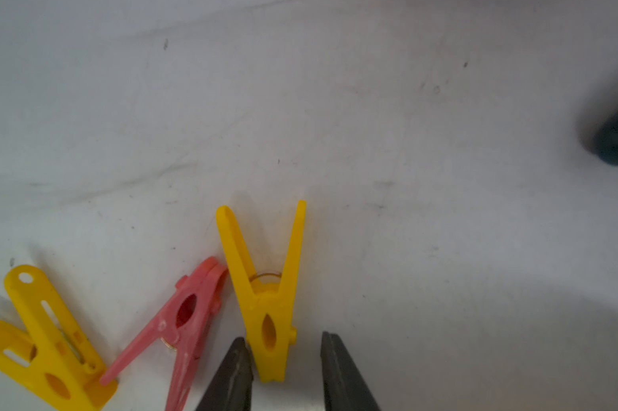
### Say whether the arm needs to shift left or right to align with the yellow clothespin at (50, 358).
left

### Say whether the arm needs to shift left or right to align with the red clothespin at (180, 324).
left

